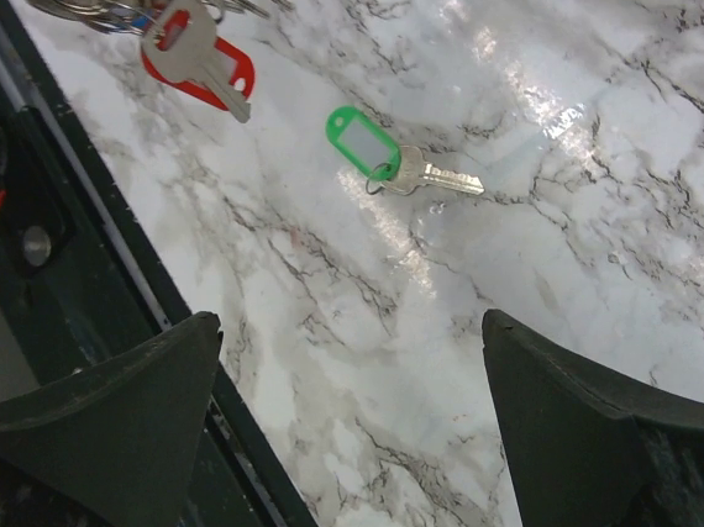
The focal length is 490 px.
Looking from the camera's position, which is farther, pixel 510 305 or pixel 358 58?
pixel 358 58

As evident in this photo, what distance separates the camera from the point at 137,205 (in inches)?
12.96

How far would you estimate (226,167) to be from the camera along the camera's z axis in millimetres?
295

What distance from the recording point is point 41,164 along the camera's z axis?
0.365m

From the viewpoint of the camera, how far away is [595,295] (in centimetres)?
21.0

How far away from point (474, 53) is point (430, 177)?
0.202 feet

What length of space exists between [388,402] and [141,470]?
17.3cm

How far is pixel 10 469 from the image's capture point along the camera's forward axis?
0.211 feet

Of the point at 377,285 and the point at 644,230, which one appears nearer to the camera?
the point at 644,230

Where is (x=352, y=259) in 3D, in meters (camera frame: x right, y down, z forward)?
(0.001, -0.002, 0.261)

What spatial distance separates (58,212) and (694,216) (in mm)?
388

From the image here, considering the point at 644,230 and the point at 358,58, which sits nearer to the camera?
the point at 644,230

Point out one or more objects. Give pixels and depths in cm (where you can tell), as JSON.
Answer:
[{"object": "red-tagged key", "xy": [204, 64]}, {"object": "green-tagged key", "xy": [400, 163], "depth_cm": 24.5}]

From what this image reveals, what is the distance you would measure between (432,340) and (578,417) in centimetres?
16.4

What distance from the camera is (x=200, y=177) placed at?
0.304 meters

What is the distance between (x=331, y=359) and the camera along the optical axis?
0.888 feet

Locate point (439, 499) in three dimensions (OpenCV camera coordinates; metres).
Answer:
(0.045, 0.122, 0.249)

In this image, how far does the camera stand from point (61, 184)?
36.1 cm
